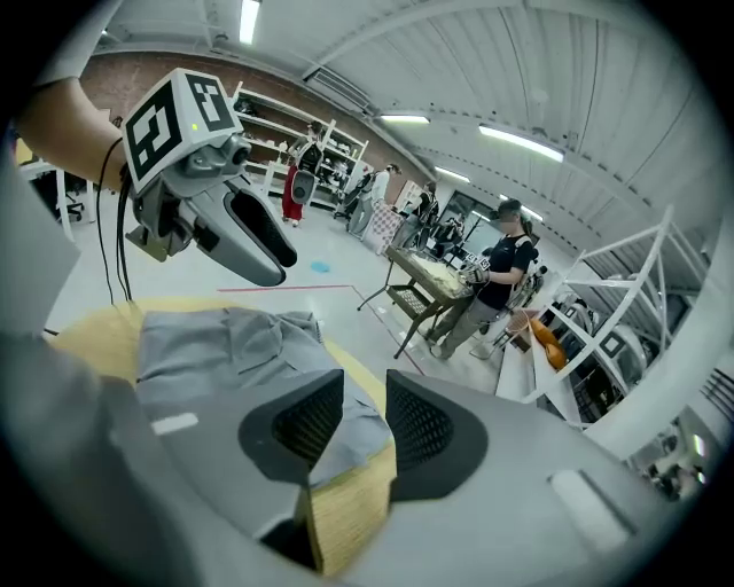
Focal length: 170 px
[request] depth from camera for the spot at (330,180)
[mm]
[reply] It's about 3880 mm away.
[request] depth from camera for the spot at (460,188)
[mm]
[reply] It's about 5328 mm away.
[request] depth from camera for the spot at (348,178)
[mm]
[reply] It's about 4029 mm away.
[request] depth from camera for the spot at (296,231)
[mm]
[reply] It's about 2428 mm away.
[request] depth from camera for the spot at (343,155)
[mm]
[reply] It's about 3522 mm away.
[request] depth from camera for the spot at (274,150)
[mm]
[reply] It's about 2863 mm away.
